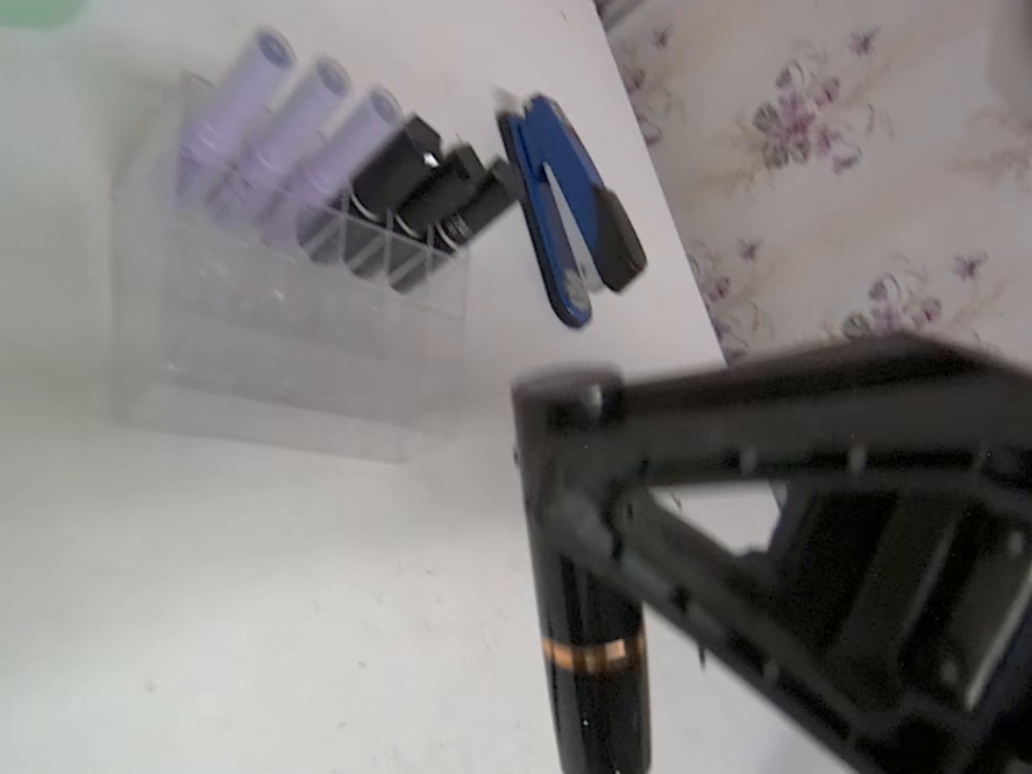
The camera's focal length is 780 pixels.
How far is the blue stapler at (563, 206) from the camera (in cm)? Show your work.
Real size ~ 13.5 cm
Edge pixels: (519, 109), (601, 287)
Size in the image = sqrt((601 - 519)**2 + (287 - 109)**2) = 196 px
Depth = focal length * real size / size in the image = 780 * 13.5 / 196 = 53.7 cm
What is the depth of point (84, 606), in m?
0.27
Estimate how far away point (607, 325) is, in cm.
57.8
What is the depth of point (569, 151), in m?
0.53
